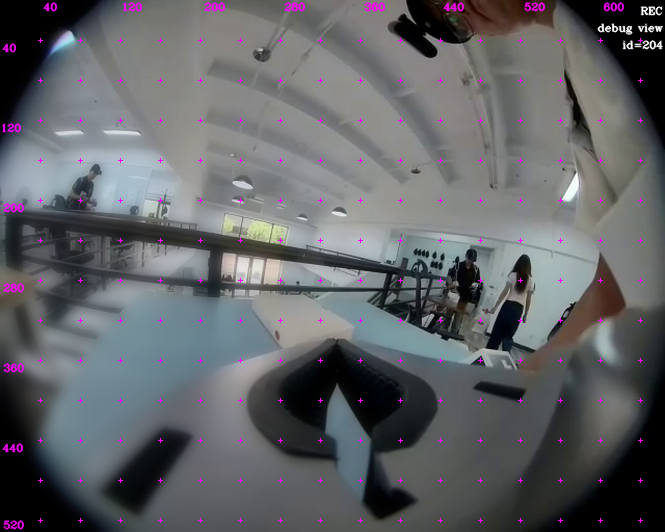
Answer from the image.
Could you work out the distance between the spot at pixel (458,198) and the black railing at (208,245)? 4.98 m or so.
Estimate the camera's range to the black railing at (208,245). Looks like 0.57 m.
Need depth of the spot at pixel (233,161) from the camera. Roughly 4.08 m from the viewpoint.
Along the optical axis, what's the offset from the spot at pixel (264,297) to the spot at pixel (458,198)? 2.72 m farther.
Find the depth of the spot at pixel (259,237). I'd say 5.94 m.
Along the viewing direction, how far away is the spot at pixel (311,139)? I'd estimate 3.32 m.
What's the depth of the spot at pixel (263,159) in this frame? About 4.23 m from the camera.
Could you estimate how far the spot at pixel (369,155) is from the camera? That's 3.34 m.
